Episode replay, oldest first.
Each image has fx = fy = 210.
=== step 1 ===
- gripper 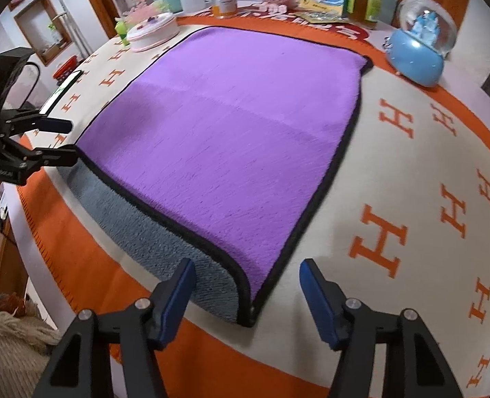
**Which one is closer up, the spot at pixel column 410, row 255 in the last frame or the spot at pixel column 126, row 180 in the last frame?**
the spot at pixel column 410, row 255 in the last frame

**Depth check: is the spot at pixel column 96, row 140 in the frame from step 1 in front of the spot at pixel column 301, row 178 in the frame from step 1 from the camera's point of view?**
no

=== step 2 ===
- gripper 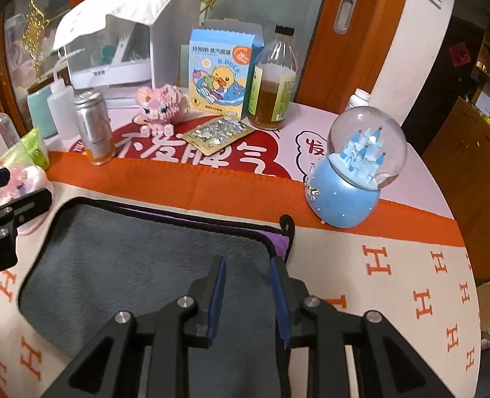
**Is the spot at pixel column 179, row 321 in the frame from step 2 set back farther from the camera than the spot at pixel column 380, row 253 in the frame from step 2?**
no

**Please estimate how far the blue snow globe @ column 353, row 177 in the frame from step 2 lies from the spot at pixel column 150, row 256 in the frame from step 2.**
~23.4 cm

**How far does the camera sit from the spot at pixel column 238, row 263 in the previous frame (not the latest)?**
~12.4 cm

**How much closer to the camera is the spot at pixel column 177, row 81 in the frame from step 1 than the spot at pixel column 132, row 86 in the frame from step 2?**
12.5 cm

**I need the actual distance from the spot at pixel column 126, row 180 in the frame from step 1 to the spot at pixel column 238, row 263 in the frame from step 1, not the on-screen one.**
~12.9 cm

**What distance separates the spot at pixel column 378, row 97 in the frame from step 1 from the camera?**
~19.0 cm

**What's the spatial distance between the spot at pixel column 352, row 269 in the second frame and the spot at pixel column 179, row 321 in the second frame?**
~22.7 cm

